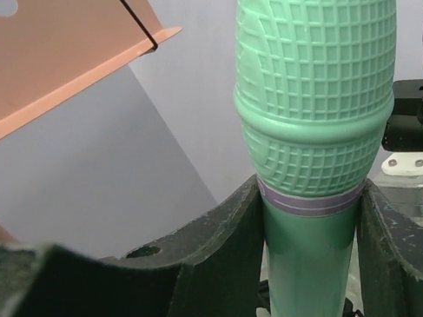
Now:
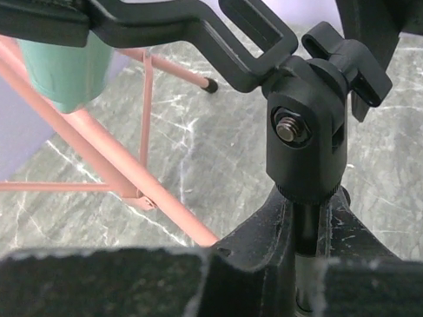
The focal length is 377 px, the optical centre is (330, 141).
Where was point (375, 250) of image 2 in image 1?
on the gripper
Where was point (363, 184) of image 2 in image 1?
out of view
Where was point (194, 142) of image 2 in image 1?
out of view
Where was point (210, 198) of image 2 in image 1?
out of view
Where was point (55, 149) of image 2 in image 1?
out of view
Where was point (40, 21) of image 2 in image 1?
moved
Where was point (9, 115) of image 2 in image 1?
out of view
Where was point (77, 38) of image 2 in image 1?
moved
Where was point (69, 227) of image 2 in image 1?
out of view
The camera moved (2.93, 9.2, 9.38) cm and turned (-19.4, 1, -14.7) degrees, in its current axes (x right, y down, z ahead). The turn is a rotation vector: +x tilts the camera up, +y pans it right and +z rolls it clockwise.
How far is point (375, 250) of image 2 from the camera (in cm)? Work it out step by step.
Same point in image 1: it moves with the camera, so can't triangulate
Depth ≈ 8.0 cm
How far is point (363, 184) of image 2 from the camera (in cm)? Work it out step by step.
Same point in image 1: out of view, so can't triangulate
Depth ≈ 40.4 cm
